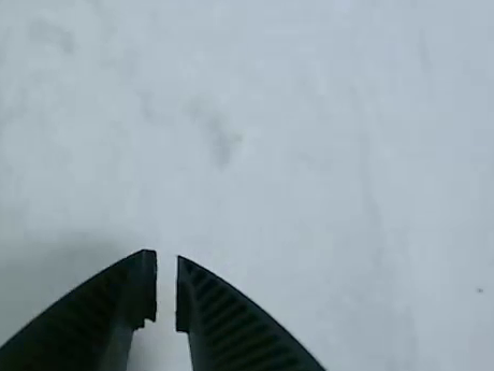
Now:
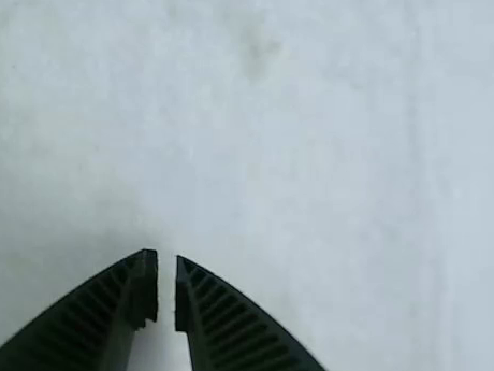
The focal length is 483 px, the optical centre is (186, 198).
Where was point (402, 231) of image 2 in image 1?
[367, 300]
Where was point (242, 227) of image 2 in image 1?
hidden
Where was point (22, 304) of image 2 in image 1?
out of view
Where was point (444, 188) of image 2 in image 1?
[401, 258]
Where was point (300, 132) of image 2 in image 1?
[266, 215]
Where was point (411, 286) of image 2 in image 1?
[382, 352]
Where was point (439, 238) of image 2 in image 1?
[402, 304]
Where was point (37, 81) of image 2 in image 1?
[29, 184]
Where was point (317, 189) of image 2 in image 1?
[286, 266]
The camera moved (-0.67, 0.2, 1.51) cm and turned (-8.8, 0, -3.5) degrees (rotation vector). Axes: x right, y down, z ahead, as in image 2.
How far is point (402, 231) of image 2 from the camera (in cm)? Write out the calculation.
Match in image 1: (367, 300)
Lens distortion: small
Corrected for the turn = (367, 300) rotated by (8.8, 0, 3.5) degrees = (359, 235)
Shift in x = 359 - 402 = -43 px
Pixels from centre = 359 - 186 = 173 px
Depth = (focal length × move right - pixels from centre × move ahead) / shift = (483 × (-0.67) - 173 × 1.51) / (-43) = (-323.61 - 261.23) / (-43) = -584.84 / (-43) = 13.6 cm
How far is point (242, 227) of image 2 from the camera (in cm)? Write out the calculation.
Match in image 1: hidden, so can't triangulate
Depth ≈ 13.7 cm
